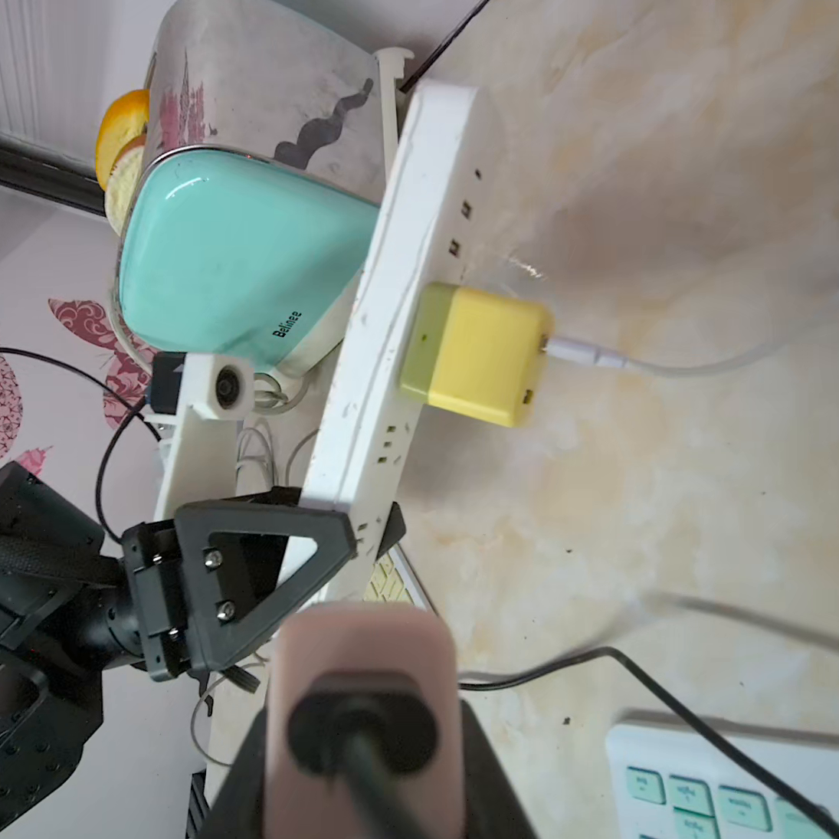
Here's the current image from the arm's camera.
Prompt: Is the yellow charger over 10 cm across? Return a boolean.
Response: False

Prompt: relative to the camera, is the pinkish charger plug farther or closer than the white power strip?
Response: Closer.

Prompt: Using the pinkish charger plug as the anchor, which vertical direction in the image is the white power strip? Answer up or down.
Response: Up.

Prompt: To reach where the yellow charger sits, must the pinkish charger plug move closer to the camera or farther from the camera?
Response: Farther.

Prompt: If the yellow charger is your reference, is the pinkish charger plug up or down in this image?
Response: Down.

